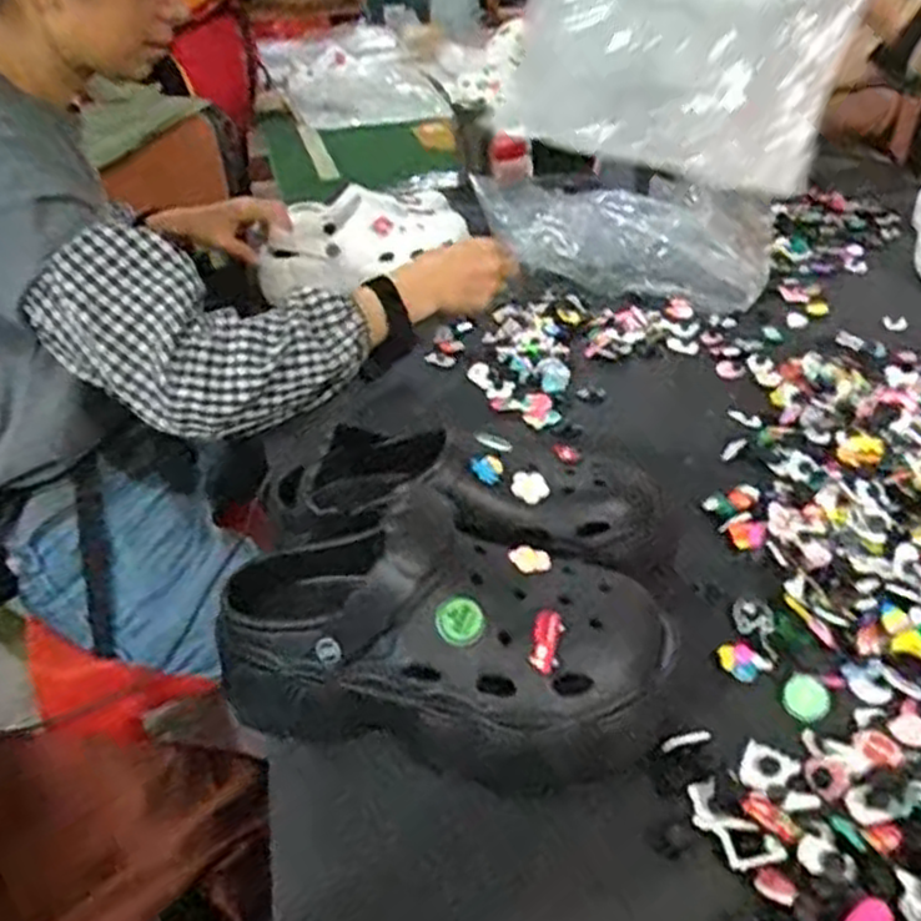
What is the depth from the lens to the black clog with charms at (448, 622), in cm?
52.1
